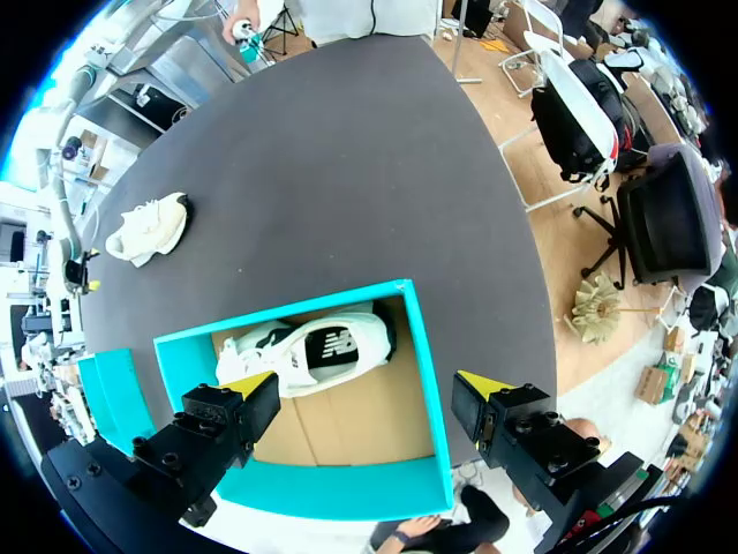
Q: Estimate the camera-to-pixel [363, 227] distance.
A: 36.5 centimetres
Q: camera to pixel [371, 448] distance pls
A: 33.8 centimetres
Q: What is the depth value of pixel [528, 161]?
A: 102.1 centimetres
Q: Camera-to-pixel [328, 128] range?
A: 38.4 centimetres
